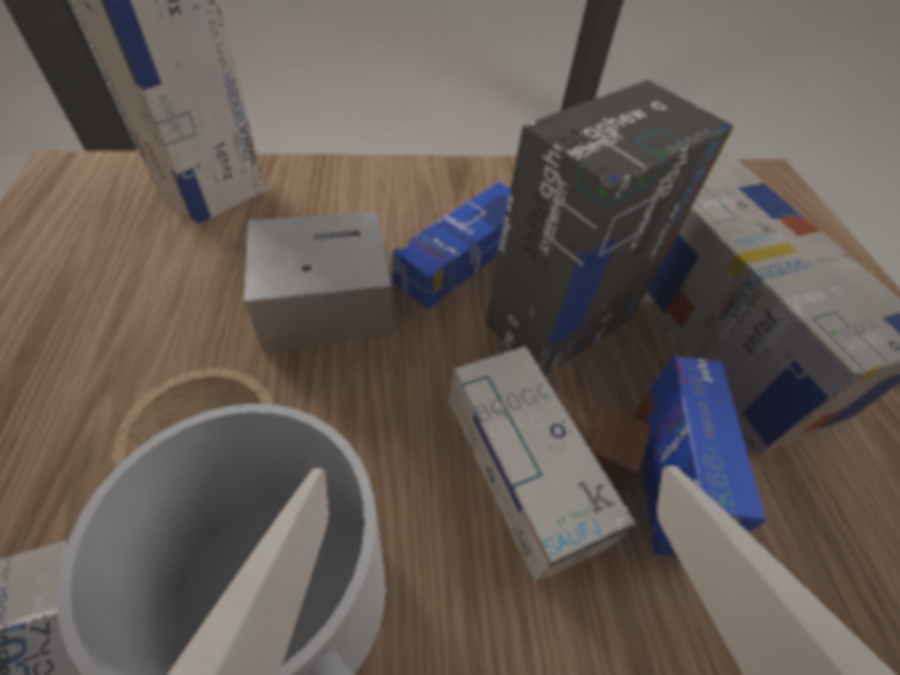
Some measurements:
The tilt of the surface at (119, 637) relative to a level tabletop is 90°.
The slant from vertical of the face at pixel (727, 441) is 90°.
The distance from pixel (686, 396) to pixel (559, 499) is 71 millimetres.
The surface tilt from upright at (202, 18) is 0°.
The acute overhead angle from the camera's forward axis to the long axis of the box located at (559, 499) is 27°.
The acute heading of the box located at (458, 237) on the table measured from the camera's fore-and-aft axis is 37°.
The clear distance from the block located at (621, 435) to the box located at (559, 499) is 5 millimetres.
